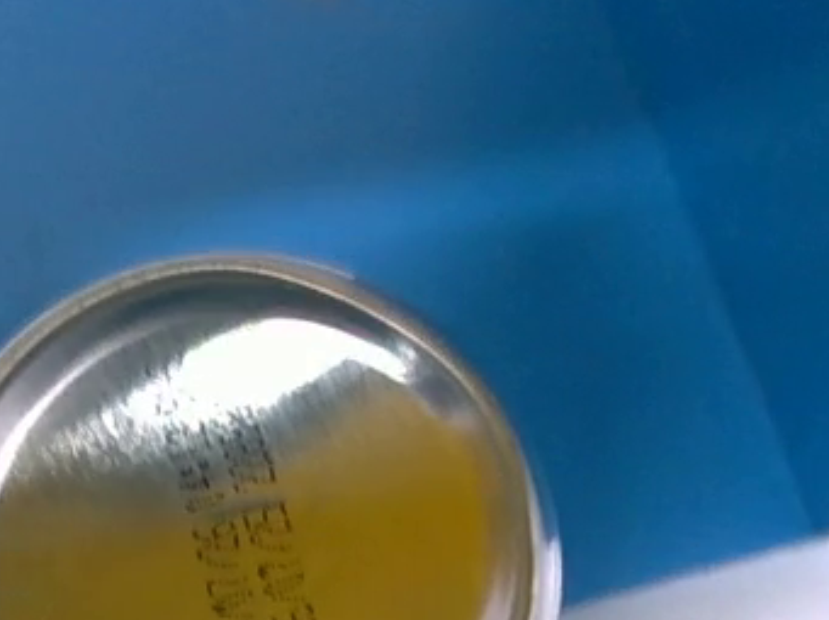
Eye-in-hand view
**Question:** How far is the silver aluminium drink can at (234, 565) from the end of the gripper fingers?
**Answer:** Approximately 2.4in.

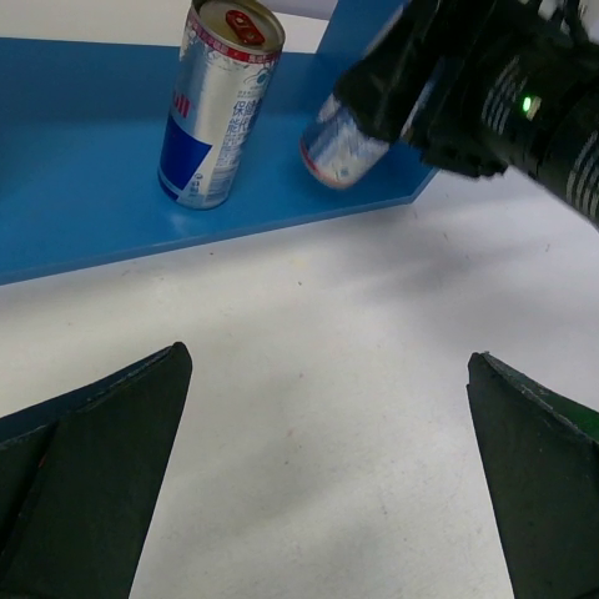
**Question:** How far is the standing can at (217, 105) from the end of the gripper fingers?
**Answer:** Approximately 7.7in.

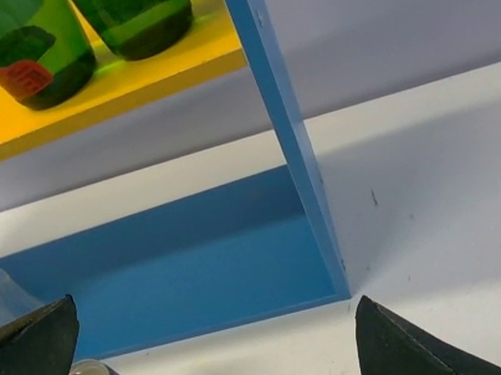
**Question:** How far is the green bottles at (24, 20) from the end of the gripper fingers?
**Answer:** Approximately 8.6in.

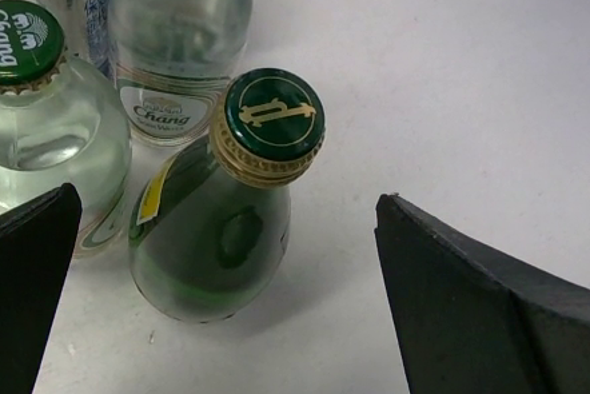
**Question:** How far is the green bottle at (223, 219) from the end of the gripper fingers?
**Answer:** Approximately 0.8in.

